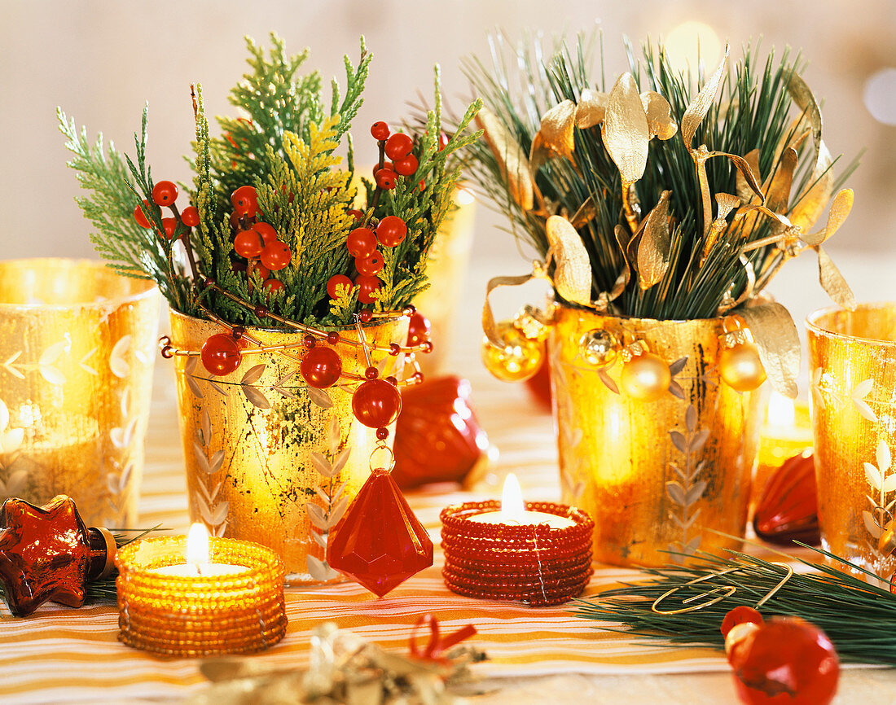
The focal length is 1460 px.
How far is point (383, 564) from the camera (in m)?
0.44
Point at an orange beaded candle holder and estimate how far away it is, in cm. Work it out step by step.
Pixel: (199, 597)
Edges: (119, 594), (284, 603)
Apparent size = √((284 - 119)² + (603 - 594)²) = 165 px
Real size ≈ 4.6 cm
Distance = focal length · real size / apparent size = 1460 · 4.6 / 165 = 40.7 cm
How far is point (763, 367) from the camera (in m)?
0.45
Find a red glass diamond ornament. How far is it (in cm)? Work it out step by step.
Pixel: (379, 537)
Edges: (379, 467), (379, 596)
Apparent size = 596 - 467 = 129 px
Real size ≈ 3.9 cm
Distance = focal length · real size / apparent size = 1460 · 3.9 / 129 = 44.1 cm
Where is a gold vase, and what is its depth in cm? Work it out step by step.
Pixel: (276, 444)
Edges: (254, 328), (297, 583)
Apparent size = √((297 - 254)² + (583 - 328)²) = 259 px
Real size ≈ 8.1 cm
Distance = focal length · real size / apparent size = 1460 · 8.1 / 259 = 45.7 cm
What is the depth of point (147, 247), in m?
0.46
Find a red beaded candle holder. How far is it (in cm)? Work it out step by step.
Pixel: (516, 553)
Edges: (442, 548), (590, 561)
Apparent size = √((590 - 442)² + (561 - 548)²) = 149 px
Real size ≈ 4.5 cm
Distance = focal length · real size / apparent size = 1460 · 4.5 / 149 = 44.1 cm
